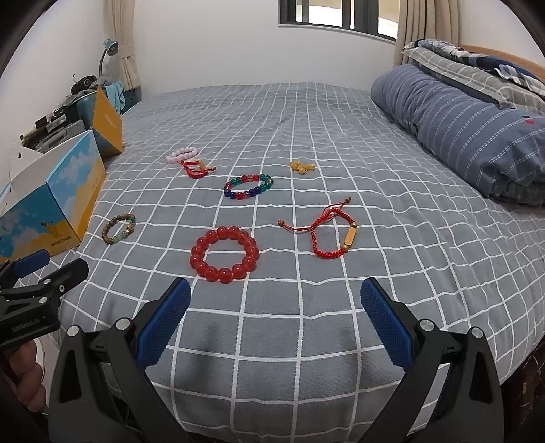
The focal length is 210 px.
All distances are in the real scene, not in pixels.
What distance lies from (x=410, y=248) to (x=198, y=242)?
0.820 ft

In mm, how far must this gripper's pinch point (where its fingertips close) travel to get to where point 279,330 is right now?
56

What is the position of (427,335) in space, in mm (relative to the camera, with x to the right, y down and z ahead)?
(56, 43, 55)

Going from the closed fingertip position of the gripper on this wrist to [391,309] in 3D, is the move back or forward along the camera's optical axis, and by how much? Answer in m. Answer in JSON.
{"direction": "back", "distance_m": 0.051}

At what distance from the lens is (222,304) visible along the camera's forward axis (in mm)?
167

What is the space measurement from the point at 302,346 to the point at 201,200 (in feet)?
0.734

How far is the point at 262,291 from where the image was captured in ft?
0.589

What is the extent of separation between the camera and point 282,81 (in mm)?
1032

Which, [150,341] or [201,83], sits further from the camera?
[201,83]

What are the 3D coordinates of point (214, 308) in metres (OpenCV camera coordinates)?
(-0.055, 0.074, 0.163)

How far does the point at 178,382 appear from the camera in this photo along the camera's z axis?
0.112 metres

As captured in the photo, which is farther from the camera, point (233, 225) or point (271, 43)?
point (271, 43)

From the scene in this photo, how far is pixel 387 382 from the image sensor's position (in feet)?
0.366

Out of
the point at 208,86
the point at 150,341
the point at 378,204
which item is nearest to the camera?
the point at 150,341

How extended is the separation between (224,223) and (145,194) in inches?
6.54

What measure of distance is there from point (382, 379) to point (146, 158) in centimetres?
56.5

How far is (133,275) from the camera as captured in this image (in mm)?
180

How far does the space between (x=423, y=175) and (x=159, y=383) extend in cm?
49.6

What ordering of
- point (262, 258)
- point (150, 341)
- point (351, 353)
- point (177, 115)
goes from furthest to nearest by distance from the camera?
point (177, 115), point (262, 258), point (351, 353), point (150, 341)

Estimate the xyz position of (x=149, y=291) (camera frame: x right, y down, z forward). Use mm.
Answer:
(-126, 67, 167)

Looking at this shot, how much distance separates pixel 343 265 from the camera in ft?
0.673

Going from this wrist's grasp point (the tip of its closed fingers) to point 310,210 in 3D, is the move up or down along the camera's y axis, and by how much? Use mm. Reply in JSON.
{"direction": "up", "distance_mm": 51}

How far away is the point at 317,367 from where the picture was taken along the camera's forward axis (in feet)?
0.425

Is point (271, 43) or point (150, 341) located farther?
point (271, 43)

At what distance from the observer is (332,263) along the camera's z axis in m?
0.208

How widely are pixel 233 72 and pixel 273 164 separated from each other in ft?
3.431

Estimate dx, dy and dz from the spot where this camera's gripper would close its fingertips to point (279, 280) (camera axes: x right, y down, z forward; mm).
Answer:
(0, 18, 60)
